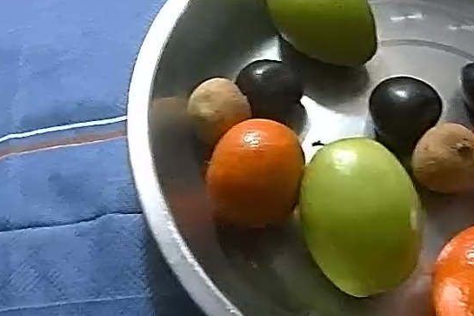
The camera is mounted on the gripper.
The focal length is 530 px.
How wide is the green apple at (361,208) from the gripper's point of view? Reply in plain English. From the image, the width of the green apple at (361,208) is estimated at 0.038 metres.
